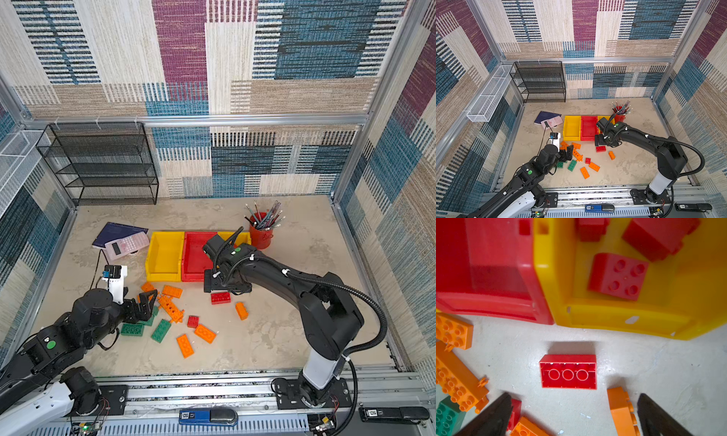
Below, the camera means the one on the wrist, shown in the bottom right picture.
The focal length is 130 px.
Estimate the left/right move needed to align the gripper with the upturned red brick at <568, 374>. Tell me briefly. For the upturned red brick at <568, 374>: 0.6 centimetres left.
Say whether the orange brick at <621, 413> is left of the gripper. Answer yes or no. no
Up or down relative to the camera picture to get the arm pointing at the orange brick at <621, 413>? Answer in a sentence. I'd say down.
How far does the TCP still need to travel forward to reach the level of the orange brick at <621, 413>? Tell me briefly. The orange brick at <621, 413>: 2.4 centimetres.
